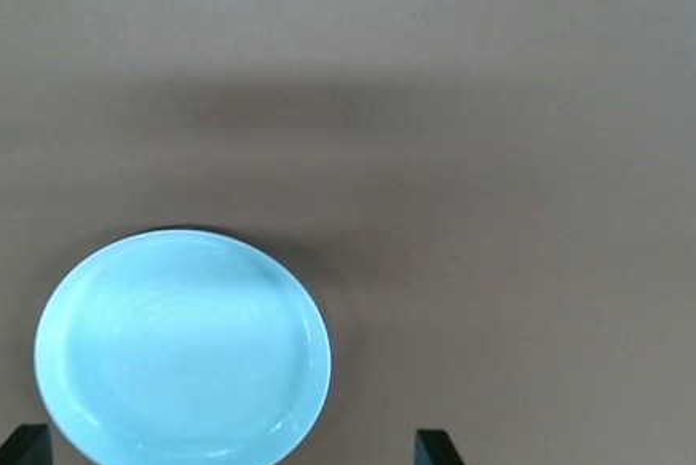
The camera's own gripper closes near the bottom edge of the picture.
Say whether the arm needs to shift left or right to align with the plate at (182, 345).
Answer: Measured against the claw, the plate lies left.
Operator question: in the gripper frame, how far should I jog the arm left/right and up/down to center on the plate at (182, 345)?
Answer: To center the plate at (182, 345) on the tool axis, the gripper moves 0.05 m left and 0.05 m down.
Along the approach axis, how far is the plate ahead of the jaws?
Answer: Depth-wise, along the approach, the plate lies in front of the fingers by 0.24 m.
